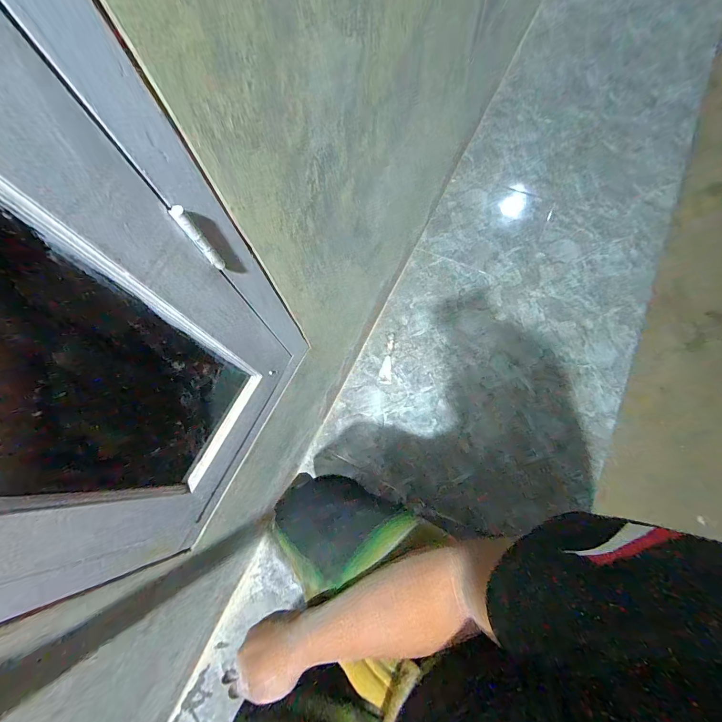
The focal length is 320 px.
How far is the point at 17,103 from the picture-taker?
171mm

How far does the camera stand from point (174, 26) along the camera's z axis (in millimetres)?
219

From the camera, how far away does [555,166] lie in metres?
1.374

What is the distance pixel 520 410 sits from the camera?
102.2 centimetres

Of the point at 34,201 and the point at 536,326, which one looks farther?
the point at 536,326

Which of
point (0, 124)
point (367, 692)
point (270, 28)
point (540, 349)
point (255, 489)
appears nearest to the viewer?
point (0, 124)

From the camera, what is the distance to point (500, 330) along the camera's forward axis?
3.607 feet

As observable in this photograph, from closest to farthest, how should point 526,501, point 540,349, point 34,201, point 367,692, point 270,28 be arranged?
point 34,201 → point 270,28 → point 367,692 → point 526,501 → point 540,349

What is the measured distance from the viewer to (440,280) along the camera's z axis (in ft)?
3.943

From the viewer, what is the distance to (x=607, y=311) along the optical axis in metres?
1.114

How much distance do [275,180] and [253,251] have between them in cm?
8.4

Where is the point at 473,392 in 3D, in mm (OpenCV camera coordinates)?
(366, 103, 1053)

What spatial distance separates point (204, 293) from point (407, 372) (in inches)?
32.13

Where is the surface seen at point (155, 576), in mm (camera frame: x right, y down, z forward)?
(-321, 337, 505)

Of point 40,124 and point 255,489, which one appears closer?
point 40,124

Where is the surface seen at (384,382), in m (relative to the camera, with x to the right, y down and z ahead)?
(0.079, 0.071, 1.082)

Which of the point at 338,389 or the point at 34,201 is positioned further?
the point at 338,389

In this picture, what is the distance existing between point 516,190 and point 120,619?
5.706 ft

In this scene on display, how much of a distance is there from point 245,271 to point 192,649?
0.966 metres

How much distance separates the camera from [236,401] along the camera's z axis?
1.692ft

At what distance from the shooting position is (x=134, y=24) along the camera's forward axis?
0.657ft

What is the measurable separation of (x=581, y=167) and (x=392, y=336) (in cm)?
110.7

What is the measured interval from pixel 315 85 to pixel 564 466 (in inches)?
42.58
